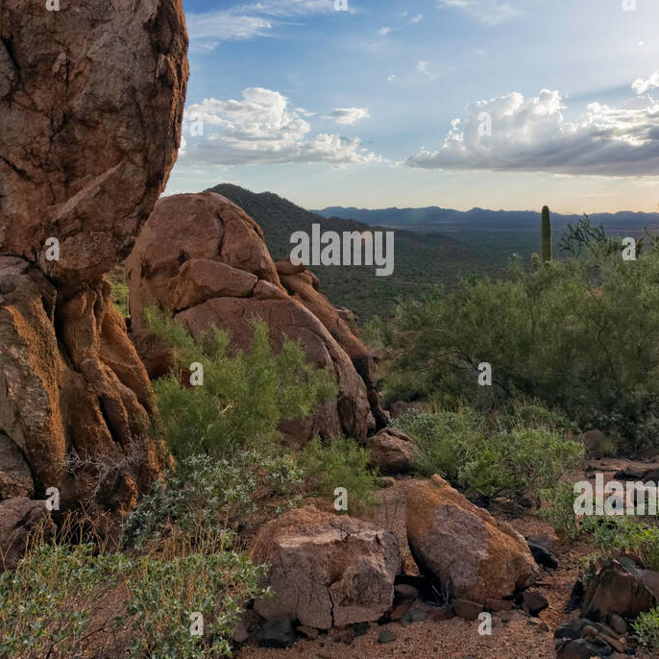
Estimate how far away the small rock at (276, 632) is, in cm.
490.6
